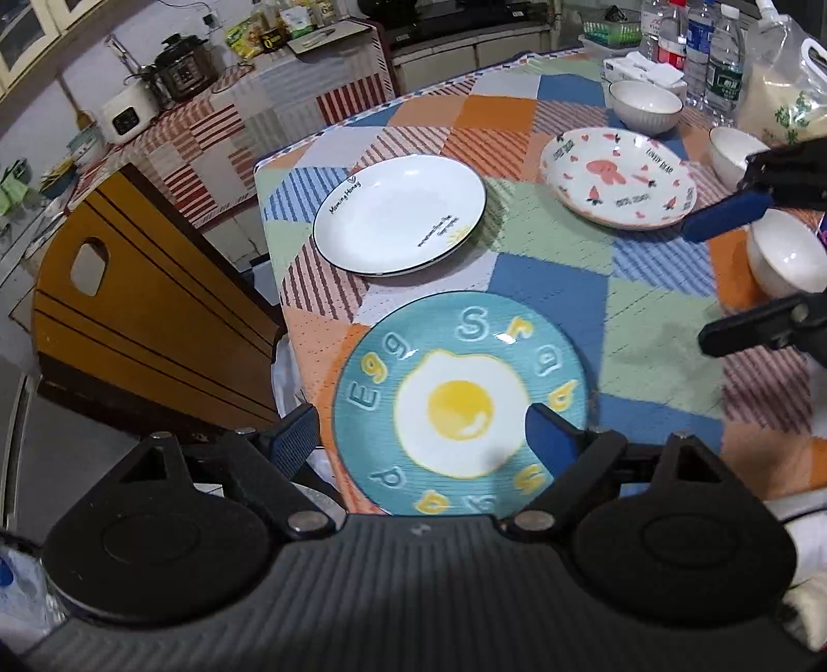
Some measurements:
- Before I pick it up, is the large white plate seen at (x=403, y=213) wider than 300 millimetres?
= no
- Distance between the green basket seen at (x=624, y=33) and the white ribbed bowl seen at (x=653, y=120) please
[mm] Number only.
= 317
